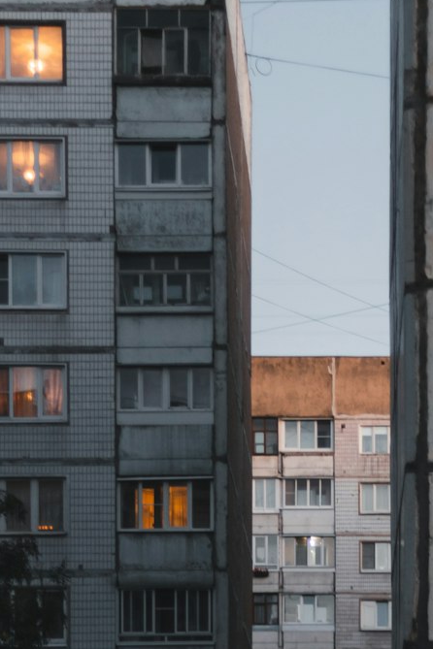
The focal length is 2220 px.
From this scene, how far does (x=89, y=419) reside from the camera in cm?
5260

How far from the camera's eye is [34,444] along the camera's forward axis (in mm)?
52547

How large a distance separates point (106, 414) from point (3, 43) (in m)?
9.18

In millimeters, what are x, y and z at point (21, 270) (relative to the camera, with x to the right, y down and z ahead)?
(-4588, -1276, 52932)

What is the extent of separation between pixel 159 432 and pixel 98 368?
2091 mm

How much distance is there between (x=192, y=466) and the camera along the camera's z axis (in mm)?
52792

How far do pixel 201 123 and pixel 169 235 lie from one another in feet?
9.24

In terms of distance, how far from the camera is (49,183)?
2101 inches

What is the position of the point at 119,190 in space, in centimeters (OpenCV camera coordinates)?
(-229, -319, 5336)

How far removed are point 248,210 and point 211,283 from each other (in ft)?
58.2

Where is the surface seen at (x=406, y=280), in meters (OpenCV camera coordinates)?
(3.32, -0.77, 38.82)

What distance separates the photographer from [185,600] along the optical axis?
172 ft

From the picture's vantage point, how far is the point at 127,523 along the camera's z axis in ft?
173

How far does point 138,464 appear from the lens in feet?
173

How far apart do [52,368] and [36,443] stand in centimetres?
184

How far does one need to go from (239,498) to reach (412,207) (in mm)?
25325

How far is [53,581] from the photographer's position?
50691 mm

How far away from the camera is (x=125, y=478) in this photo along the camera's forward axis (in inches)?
2074
